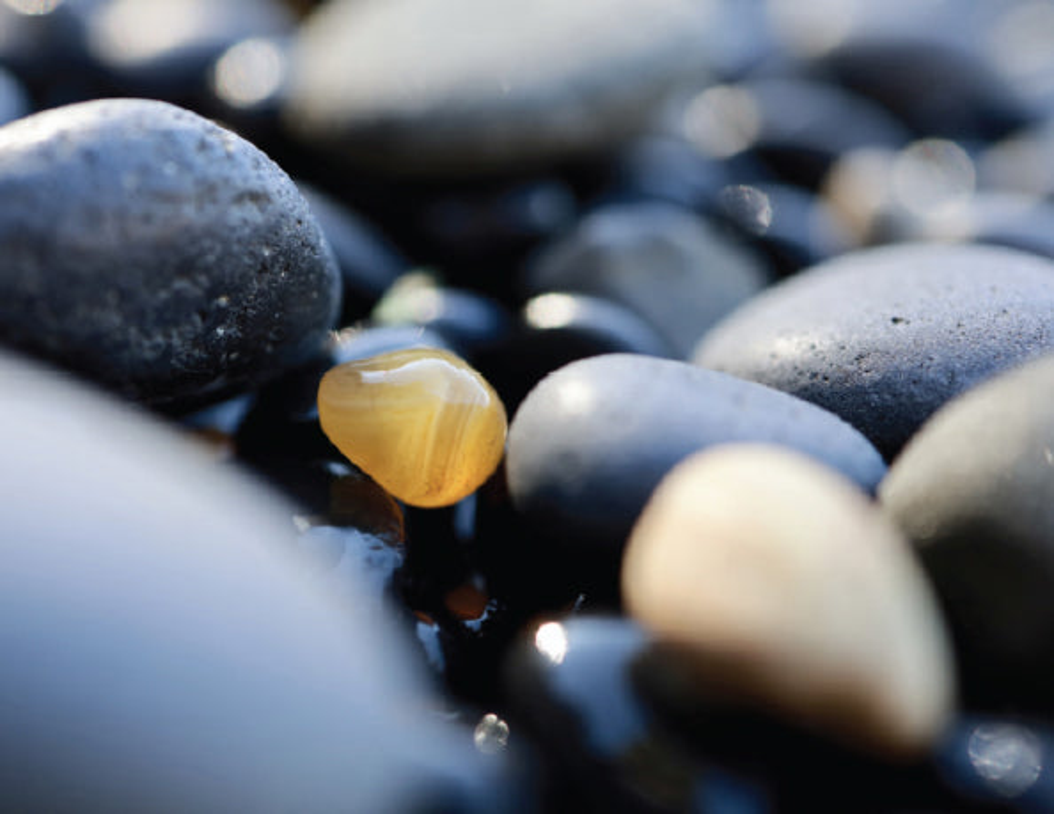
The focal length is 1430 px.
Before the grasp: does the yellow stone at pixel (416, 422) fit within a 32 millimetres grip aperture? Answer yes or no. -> yes
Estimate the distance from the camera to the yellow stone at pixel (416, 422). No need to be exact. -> 140 millimetres
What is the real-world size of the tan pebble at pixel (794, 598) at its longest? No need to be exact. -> 29 millimetres
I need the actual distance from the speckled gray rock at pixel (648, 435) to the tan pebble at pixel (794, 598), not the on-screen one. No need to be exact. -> 25 millimetres
